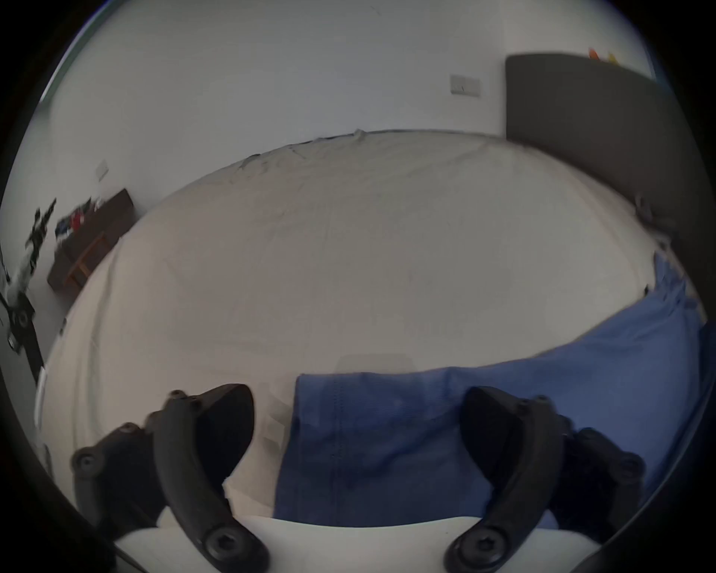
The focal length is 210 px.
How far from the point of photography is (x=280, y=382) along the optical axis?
10.8 cm

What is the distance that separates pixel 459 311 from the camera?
126mm

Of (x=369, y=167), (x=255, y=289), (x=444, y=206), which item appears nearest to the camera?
(x=255, y=289)

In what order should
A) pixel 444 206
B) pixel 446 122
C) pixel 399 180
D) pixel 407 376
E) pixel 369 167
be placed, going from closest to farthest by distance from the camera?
pixel 407 376
pixel 444 206
pixel 399 180
pixel 369 167
pixel 446 122

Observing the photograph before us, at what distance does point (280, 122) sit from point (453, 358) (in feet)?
3.49

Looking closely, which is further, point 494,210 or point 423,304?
point 494,210

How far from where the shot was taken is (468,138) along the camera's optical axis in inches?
23.40

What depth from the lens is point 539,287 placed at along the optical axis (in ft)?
0.42

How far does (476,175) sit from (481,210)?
14.3 cm

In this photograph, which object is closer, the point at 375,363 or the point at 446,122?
the point at 375,363

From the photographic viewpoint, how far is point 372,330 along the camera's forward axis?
4.94 inches

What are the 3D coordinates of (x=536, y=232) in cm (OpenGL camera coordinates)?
(19.2, 5.9, -17.2)

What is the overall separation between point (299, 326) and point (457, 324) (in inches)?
3.95

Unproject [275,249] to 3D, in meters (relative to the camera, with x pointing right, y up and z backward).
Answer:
(-0.082, 0.038, -0.200)

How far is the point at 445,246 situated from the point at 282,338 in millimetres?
147

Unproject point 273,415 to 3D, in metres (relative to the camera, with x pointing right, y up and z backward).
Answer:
(-0.045, -0.068, -0.094)

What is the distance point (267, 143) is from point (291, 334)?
1.02 metres

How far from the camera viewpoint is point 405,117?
2.467 feet

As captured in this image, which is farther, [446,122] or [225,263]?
[446,122]

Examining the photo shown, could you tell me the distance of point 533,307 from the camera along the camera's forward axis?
0.12 m

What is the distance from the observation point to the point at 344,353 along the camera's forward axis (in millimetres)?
117

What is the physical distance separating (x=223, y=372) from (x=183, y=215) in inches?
19.50

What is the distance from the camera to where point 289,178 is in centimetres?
37.9
